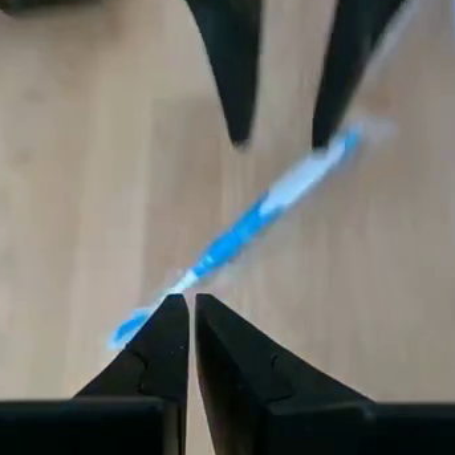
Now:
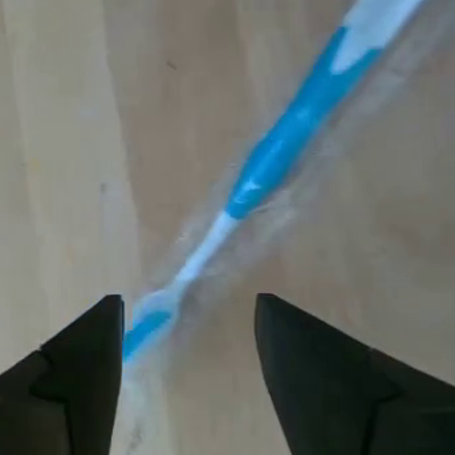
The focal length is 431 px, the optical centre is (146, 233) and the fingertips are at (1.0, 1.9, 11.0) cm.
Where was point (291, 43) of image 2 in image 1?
[244, 189]
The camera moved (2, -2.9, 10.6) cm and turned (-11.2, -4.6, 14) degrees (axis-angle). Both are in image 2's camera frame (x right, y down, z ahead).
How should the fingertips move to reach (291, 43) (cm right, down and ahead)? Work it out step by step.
Match in image 1: (244, 189)
Lens distortion: small, but the parallax is too slight for a reliable depth
Depth: about 12.8 cm
Right of the camera = (x - centre x) * depth / focal length = (291 - 146) * 12.8 / 431 = 4.3 cm
Down from the camera = (y - centre y) * depth / focal length = (43 - 233) * 12.8 / 431 = -5.6 cm
From the fingertips = (right, down, depth) - fingertips = (4.3, -5.6, 12.8) - (1.0, 1.9, 11.0) = (3.3, -7.5, 1.8) cm
Would the fingertips close on that exact spot? no
